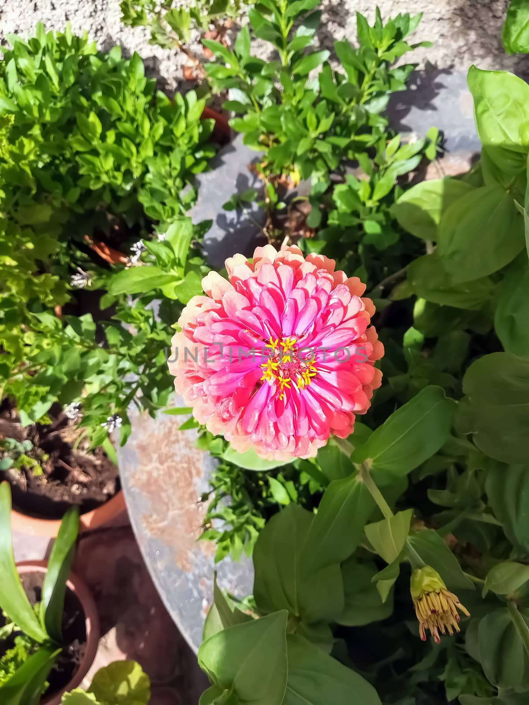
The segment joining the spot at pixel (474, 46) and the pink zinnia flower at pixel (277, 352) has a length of 0.31 m.
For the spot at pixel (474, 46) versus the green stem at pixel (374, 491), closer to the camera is the green stem at pixel (374, 491).
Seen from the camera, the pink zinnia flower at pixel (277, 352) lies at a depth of 0.29 m.
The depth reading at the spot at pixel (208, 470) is 0.42 m.
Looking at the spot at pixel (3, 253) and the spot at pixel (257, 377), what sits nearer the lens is the spot at pixel (257, 377).
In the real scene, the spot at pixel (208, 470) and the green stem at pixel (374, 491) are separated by 0.15 m, point to point.
